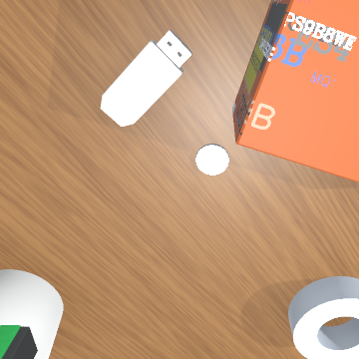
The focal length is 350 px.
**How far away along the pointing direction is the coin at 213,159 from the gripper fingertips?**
10.8 centimetres

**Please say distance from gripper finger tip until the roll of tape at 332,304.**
14.2 centimetres

